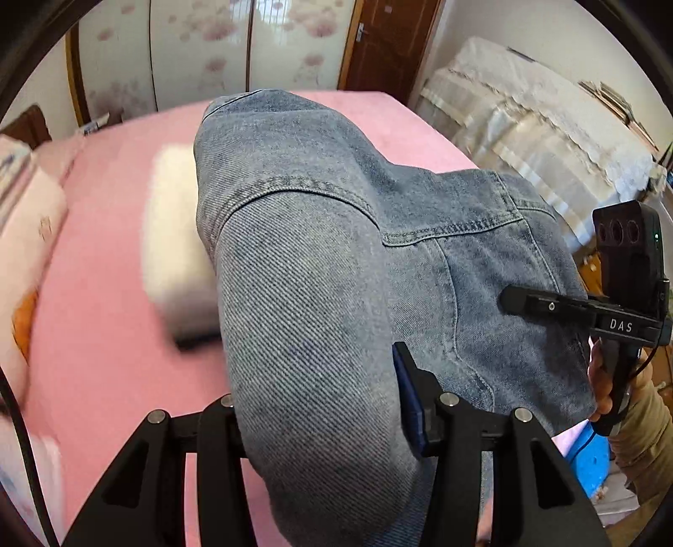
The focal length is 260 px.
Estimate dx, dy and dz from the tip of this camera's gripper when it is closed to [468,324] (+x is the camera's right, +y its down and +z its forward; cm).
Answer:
(9.1, -0.8, 2.8)

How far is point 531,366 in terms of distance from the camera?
14.6cm

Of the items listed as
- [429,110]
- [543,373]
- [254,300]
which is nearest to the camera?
[254,300]

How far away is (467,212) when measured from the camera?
0.195m

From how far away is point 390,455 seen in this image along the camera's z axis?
6.9 centimetres

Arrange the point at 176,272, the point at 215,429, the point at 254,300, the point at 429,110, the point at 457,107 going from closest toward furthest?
the point at 215,429
the point at 254,300
the point at 176,272
the point at 457,107
the point at 429,110

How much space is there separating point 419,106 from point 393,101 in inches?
26.82

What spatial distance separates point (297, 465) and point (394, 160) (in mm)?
851

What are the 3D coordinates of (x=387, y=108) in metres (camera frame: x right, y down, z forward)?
(0.252, -0.860, 1.037)

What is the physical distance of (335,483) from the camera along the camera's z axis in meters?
0.061

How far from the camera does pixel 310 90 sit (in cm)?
156.8

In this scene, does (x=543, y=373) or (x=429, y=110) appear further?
(x=429, y=110)

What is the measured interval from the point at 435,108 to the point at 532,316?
188.1cm

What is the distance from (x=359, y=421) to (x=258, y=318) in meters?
0.046

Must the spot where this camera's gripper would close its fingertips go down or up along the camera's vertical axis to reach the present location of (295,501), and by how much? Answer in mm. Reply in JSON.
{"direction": "down", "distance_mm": 33}

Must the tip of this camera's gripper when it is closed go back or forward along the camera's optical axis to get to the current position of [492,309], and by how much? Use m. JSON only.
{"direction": "forward", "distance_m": 0.034}

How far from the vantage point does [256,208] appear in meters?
0.105

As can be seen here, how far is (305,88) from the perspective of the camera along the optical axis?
155.1 centimetres

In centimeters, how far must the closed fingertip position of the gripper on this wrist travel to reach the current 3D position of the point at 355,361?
5.1

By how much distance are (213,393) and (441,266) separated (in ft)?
1.160

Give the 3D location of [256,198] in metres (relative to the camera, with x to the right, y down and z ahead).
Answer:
(-0.036, -0.039, 0.109)

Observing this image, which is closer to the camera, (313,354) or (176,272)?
(313,354)

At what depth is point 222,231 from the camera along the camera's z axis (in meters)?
0.103

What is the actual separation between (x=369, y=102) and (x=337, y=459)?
1393 mm

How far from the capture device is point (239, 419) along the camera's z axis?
7.3cm

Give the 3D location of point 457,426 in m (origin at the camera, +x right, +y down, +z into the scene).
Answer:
(0.037, 0.043, 0.065)

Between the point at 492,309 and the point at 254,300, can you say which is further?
the point at 492,309
